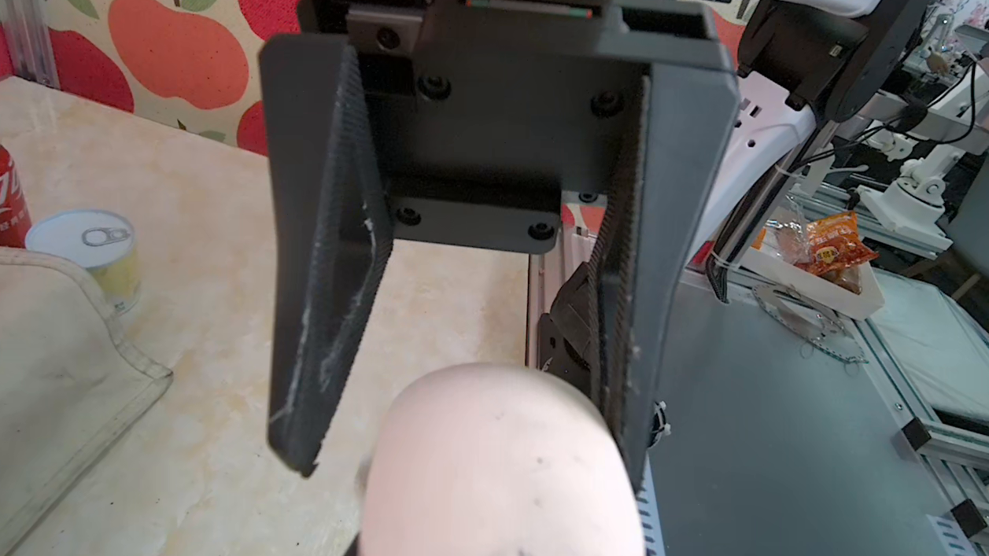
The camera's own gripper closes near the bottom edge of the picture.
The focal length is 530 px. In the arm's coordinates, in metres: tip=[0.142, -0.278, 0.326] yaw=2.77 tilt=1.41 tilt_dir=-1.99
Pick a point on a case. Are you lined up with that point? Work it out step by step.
Case: pixel (498, 524)
Going straight down, the gripper lands at: (495, 547)
Gap right in the picture ≈ -0.008 m
Gap up in the picture ≈ -0.011 m (measured in the arm's xy plane; from this camera angle, the point appears above the landing spot)
Picture right, in the arm's axes = (cos(yaw), sin(yaw)) = (cos(2.77), sin(2.77)) = (-0.932, 0.363)
Picture up, in the arm's axes = (-sin(yaw), cos(yaw)) = (-0.363, -0.932)
Move = gap right * picture right + gap up * picture up = -0.008 * (-0.932, 0.363) + (-0.011) * (-0.363, -0.932) = (0.011, 0.007) m
Target = tip + move = (0.142, -0.278) + (0.011, 0.007) = (0.153, -0.271) m
Distance to move = sqrt(0.011^2 + 0.007^2) = 0.013 m
Lined up (within 0.02 m)? 0.013 < 0.02, so yes
